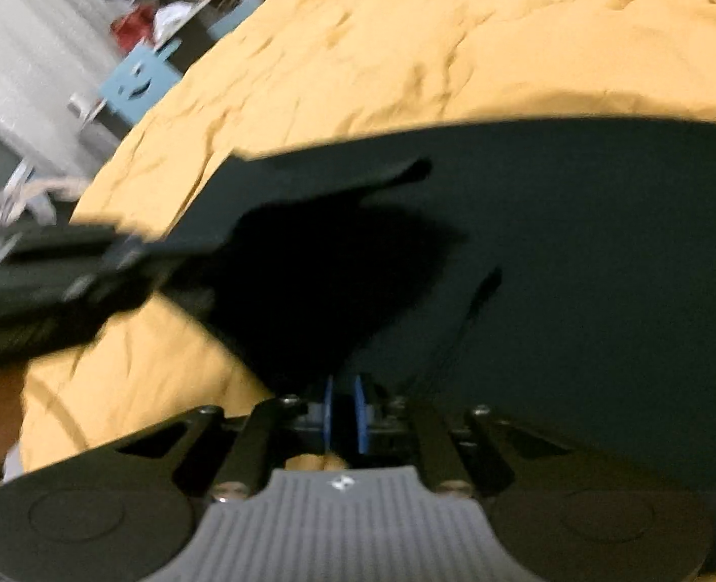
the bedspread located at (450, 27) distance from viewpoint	32.5 cm
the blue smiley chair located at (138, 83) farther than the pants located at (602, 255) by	139.0 cm
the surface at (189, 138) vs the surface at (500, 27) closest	the surface at (500, 27)
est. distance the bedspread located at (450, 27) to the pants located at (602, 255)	32.5 cm
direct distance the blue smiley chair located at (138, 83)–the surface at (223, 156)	173.1 cm
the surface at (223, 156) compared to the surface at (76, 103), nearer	the surface at (223, 156)
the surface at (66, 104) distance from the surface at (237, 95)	238.4 cm
